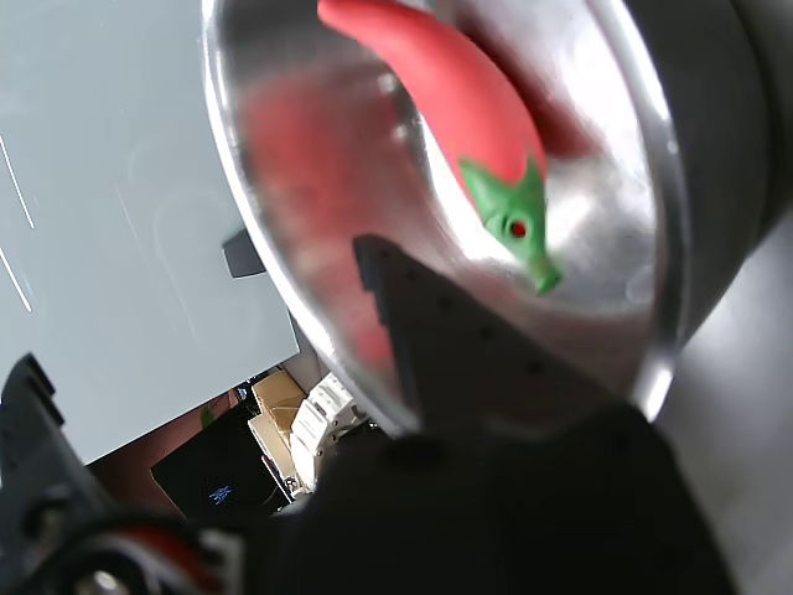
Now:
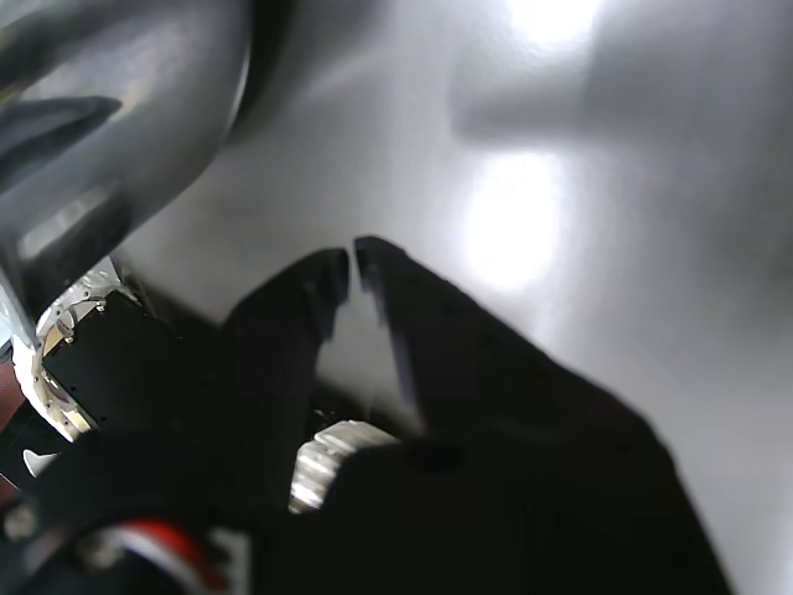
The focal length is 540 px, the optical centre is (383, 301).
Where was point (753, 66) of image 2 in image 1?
out of view
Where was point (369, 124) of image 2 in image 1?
[789, 343]
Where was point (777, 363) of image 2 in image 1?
out of view
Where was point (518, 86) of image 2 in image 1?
out of view
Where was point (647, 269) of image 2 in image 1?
out of view
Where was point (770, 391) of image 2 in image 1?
out of view
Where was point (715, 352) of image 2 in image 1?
out of view
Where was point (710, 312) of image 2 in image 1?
out of view
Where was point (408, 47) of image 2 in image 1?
out of view
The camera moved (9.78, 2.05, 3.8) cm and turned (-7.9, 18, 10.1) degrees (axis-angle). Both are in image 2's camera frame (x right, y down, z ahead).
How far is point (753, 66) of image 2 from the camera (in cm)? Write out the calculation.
Match in image 1: out of view, so can't triangulate
Estimated depth ≈ 7.3 cm
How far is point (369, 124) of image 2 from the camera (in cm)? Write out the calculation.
Match in image 1: (789, 343)
Lens distortion: too large to triangulate
Estimated depth ≈ 14.3 cm
